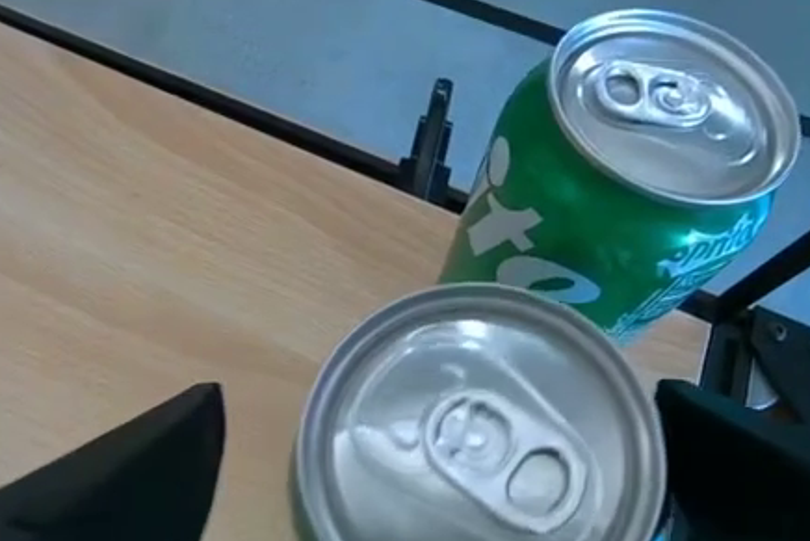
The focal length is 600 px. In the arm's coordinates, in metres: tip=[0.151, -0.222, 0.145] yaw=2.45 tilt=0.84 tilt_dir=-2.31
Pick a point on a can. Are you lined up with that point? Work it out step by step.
Can: at (643, 145)
Going straight down, the gripper lands at: (439, 415)
Gap right in the image ~ 0.042 m
Gap up in the image ~ 0.053 m
Image right, in the arm's axes = (cos(yaw), sin(yaw)) = (cos(2.45), sin(2.45)) = (-0.770, 0.638)
Image up, in the arm's axes = (-sin(yaw), cos(yaw)) = (-0.638, -0.770)
Move = gap right * image right + gap up * image up = 0.042 * (-0.770, 0.638) + 0.053 * (-0.638, -0.770) = (-0.066, -0.014) m
New position = tip + move = (0.151, -0.222) + (-0.066, -0.014) = (0.085, -0.236) m
Length of the move = sqrt((-0.066)**2 + (-0.014)**2) = 0.067 m
Lined up (within 0.02 m)? 0.067 >= 0.02, so no
